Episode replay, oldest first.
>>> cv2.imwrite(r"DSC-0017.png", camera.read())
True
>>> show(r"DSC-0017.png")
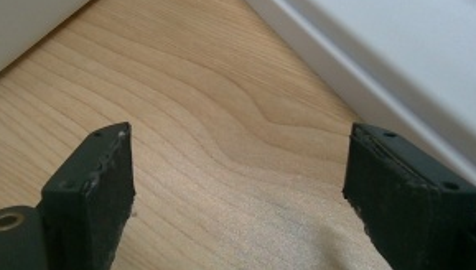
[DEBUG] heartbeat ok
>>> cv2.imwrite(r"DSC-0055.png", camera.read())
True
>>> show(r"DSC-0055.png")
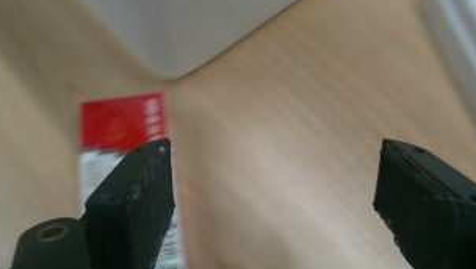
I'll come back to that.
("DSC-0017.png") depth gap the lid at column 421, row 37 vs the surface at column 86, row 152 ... 6.0 cm
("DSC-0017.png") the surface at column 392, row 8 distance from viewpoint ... 15.2 cm
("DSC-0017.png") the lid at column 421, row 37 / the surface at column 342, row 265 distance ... 9.0 cm
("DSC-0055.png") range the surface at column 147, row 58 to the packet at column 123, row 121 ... 3.8 cm
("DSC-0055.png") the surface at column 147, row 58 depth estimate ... 17.7 cm
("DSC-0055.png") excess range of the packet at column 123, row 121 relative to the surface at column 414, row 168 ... 7.8 cm
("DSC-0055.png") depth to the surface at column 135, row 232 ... 7.1 cm
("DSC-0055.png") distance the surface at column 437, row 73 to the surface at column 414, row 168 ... 15.5 cm
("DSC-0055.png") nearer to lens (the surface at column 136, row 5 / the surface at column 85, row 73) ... The surface at column 136, row 5
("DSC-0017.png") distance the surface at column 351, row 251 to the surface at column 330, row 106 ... 6.2 cm
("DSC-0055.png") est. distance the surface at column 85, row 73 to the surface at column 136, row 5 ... 7.5 cm
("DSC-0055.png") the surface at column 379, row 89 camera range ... 19.9 cm
